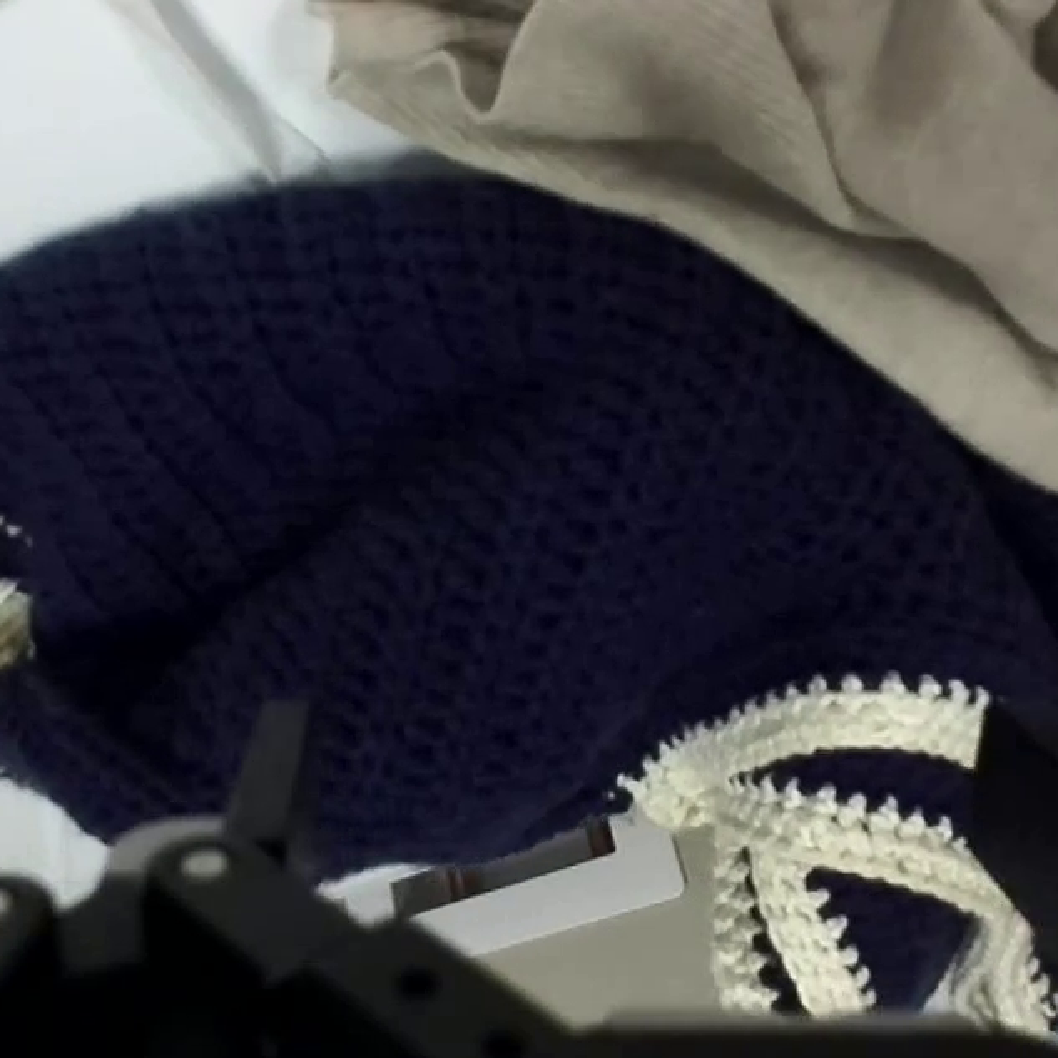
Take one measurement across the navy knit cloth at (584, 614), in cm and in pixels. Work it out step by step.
Real size ≈ 15.1 cm
Edge pixels: (522, 848), (683, 242)
Size in pixels = √((683 - 522)² + (848 - 242)²) = 627 px
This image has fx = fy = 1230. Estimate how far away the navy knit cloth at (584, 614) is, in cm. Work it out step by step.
Depth = focal length · real size / size in pixels = 1230 · 15.1 / 627 = 29.6 cm
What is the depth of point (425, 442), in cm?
28.5
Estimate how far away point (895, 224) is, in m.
0.258
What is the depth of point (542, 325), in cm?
27.2
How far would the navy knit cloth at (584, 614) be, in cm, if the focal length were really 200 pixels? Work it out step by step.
Depth = focal length · real size / size in pixels = 200 · 15.1 / 627 = 4.8 cm
